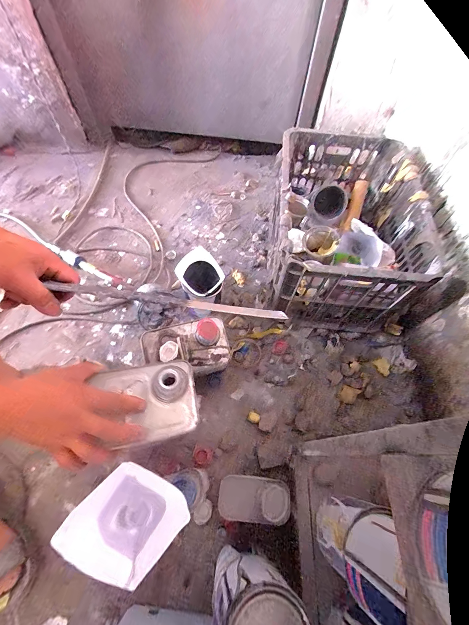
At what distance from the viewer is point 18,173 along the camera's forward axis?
1020 millimetres

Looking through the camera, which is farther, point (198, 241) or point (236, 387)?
point (198, 241)

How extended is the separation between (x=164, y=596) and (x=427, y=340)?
791 millimetres

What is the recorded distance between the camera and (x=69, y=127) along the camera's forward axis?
0.995 m

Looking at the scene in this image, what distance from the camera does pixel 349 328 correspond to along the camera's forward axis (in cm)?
72.5

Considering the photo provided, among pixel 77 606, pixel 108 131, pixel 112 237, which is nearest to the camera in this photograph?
pixel 77 606

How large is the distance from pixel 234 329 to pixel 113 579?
540 millimetres

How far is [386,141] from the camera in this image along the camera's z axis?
0.749m

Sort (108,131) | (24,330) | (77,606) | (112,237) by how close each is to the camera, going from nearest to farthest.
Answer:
(77,606), (24,330), (112,237), (108,131)

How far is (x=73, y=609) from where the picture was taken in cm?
48.7

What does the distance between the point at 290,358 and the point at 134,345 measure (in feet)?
1.394

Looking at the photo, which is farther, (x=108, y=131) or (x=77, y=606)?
(x=108, y=131)

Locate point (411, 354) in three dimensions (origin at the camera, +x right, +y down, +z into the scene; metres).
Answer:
(0.477, 0.112, 0.715)

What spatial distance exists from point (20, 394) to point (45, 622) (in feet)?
1.685

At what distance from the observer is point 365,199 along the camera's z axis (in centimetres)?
90.8

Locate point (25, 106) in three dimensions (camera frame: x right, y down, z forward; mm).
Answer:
(-743, -731, 945)

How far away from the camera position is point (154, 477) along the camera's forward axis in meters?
0.342

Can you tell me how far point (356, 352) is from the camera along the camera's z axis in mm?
739

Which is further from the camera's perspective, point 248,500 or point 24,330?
point 24,330

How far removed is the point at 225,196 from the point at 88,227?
49.8 centimetres

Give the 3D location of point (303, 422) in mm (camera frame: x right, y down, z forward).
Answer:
(170, 272, 655)

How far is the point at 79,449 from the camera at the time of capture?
0.314 metres

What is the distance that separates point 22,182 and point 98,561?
1246 millimetres
